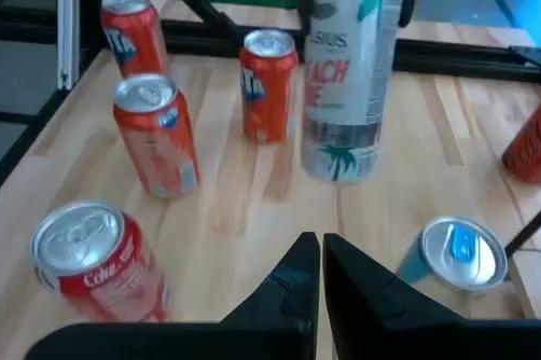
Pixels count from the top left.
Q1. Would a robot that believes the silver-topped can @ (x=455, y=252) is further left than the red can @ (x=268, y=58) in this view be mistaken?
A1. Yes

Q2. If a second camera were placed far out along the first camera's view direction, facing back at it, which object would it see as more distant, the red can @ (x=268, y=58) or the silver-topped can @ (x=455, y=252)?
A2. The silver-topped can

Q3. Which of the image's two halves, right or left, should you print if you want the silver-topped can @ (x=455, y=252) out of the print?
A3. Left

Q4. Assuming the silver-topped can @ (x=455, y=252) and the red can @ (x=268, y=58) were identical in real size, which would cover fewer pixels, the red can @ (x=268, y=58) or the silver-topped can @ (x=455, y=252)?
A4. The red can

